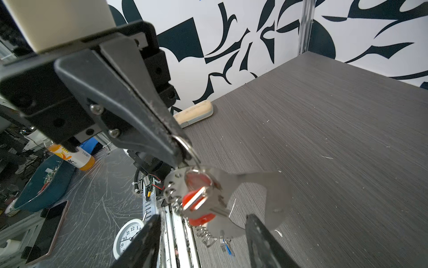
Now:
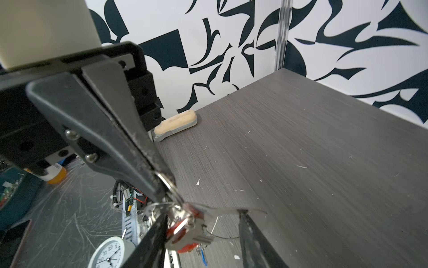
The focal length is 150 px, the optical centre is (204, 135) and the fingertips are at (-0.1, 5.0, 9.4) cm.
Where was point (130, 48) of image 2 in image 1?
[142, 26]
